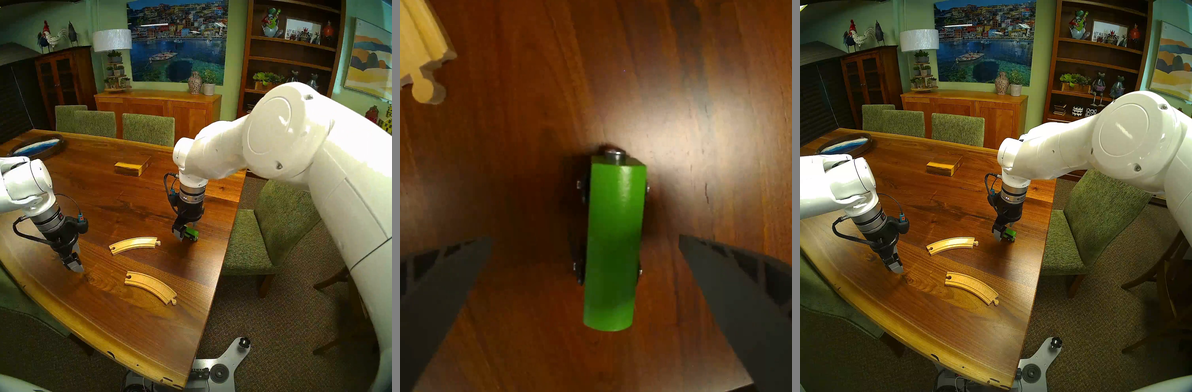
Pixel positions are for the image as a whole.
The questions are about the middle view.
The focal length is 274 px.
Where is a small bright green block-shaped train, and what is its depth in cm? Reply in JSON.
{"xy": [614, 241], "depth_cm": 10.5}
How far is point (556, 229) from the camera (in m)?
0.14
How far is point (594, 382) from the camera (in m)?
0.16
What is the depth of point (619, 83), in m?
0.13
